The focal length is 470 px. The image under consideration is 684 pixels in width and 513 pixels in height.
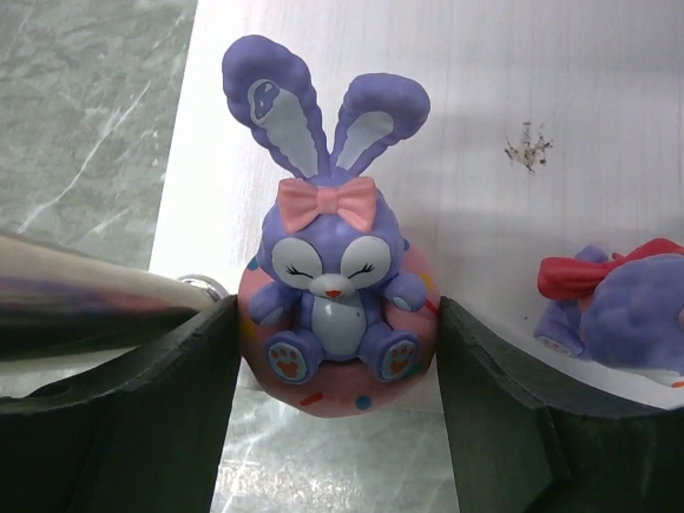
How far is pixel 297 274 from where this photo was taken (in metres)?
0.113

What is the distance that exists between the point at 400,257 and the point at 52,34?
0.885 feet

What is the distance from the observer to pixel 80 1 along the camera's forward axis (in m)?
0.270

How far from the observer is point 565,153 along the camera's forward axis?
15.6 cm

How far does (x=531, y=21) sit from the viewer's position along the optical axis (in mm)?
166

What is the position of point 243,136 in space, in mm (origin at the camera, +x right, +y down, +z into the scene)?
(-36, -44, 171)

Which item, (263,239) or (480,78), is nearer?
(263,239)

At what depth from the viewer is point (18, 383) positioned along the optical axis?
0.771ft

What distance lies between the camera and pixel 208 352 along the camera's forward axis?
0.374ft

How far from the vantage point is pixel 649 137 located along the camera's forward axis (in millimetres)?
154

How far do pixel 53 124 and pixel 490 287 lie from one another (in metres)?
0.249

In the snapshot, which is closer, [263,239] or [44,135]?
[263,239]

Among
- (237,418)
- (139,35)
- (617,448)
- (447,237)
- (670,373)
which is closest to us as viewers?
(617,448)

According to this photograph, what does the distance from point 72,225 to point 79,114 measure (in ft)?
0.207

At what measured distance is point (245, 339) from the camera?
0.426ft

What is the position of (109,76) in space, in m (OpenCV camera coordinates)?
(-0.130, -0.101, 0.259)

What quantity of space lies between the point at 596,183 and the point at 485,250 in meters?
0.044

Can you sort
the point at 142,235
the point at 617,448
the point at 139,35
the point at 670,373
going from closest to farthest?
the point at 617,448 → the point at 670,373 → the point at 142,235 → the point at 139,35

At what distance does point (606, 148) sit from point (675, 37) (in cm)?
4.9

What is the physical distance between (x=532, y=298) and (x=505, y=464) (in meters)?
0.083

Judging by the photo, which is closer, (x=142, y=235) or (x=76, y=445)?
(x=76, y=445)

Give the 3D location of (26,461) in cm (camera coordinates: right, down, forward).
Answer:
(-3.8, 2.4, 5.6)

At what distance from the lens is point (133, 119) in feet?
0.829
